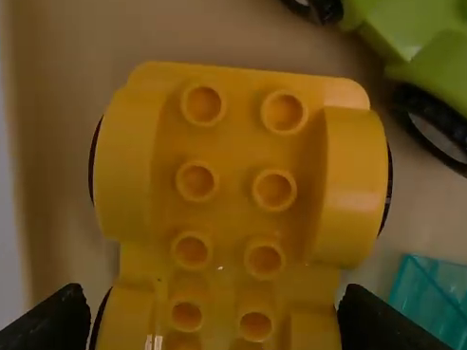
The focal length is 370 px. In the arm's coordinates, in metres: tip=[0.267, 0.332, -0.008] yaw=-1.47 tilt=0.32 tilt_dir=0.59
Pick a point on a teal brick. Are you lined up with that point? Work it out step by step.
Teal brick: at (454, 303)
Spot straight below the gripper: (212, 304)
Gap right in the image ≈ 0.060 m
Gap up in the image ≈ 0.001 m
Image right, in the arm's axes = (cos(yaw), sin(yaw)) = (cos(-1.47), sin(-1.47)) = (0.101, -0.995)
Image up, in the arm's axes = (-sin(yaw), cos(yaw)) = (0.995, 0.101)
Move = gap right × image right + gap up × image up = 0.060 × (0.101, -0.995) + 0.001 × (0.995, 0.101) = (0.007, -0.060) m
Target = tip + move = (0.267, 0.332) + (0.007, -0.060) = (0.274, 0.272) m
Distance to move = √(0.007² + (-0.060)²) = 0.060 m
Lined up (within 0.02 m)? 0.060 ≥ 0.02, so no
